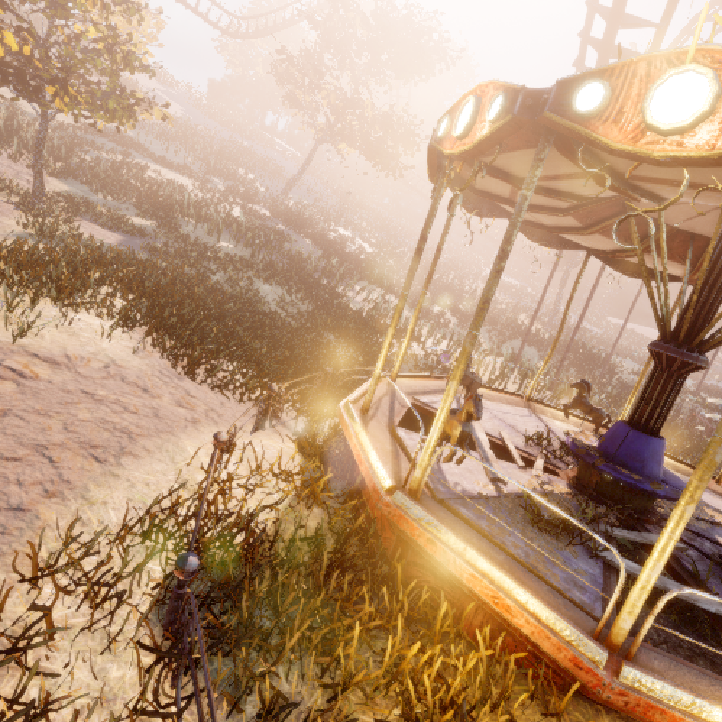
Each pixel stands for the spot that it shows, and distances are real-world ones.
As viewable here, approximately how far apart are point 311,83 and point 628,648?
32.0 meters

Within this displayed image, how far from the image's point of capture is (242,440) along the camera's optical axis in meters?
6.35

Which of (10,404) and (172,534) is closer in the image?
(172,534)

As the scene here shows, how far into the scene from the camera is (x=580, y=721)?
128 inches

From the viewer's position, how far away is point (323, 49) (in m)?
33.1

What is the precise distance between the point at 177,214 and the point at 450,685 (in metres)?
19.9

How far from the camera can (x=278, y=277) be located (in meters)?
16.3

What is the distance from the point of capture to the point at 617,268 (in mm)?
9278

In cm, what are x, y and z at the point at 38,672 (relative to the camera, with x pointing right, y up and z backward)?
(-182, -176, -274)

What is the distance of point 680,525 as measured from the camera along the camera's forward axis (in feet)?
9.55

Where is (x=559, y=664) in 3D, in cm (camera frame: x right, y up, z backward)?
(142, -217, -327)

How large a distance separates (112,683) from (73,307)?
18.6 feet

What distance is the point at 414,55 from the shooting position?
1178 inches

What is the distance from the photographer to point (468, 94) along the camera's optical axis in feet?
14.9

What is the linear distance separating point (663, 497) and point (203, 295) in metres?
9.39

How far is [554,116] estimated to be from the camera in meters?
3.27

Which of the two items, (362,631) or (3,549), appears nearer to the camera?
(3,549)

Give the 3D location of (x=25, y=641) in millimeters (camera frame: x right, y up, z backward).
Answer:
(-2068, -1732, -2985)

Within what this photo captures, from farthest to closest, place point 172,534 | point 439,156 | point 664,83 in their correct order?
1. point 439,156
2. point 172,534
3. point 664,83

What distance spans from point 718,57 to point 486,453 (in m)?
4.77

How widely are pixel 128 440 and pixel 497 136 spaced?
4.65m

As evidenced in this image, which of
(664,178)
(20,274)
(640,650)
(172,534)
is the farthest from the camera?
(20,274)
